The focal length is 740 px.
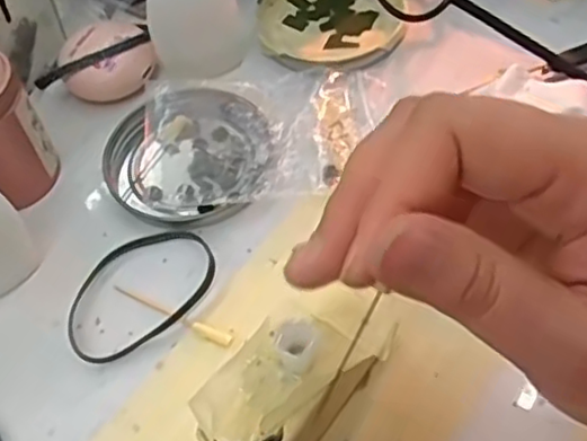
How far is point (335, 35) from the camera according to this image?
1.307 feet

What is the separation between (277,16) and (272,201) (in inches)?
5.26

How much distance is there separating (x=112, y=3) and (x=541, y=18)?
239 millimetres

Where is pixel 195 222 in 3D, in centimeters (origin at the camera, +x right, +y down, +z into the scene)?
(-4.4, 0.1, 32.9)

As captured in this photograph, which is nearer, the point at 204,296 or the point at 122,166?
the point at 204,296

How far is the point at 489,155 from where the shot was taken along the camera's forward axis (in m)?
0.164

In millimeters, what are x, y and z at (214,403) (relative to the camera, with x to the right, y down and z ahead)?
(-26, 61, 245)

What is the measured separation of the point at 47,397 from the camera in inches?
11.47

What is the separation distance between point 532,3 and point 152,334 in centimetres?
26.6

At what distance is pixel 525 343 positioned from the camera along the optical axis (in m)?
0.168

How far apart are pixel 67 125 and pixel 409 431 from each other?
232 millimetres

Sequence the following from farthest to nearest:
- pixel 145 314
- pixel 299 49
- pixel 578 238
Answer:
pixel 299 49 > pixel 145 314 > pixel 578 238

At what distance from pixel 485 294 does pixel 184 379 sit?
161 mm

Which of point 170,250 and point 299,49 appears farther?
point 299,49

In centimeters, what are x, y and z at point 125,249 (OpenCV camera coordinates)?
(-7.5, 1.3, 32.9)

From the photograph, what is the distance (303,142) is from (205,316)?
0.305ft

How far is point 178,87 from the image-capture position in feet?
1.215

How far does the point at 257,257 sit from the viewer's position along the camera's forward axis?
319mm

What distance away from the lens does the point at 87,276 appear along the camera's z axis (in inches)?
12.80

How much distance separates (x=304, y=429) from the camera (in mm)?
246

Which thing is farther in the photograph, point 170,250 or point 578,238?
point 170,250

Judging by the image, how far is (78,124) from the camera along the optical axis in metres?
0.379

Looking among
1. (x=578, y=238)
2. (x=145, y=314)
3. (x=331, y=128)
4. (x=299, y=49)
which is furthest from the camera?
(x=299, y=49)
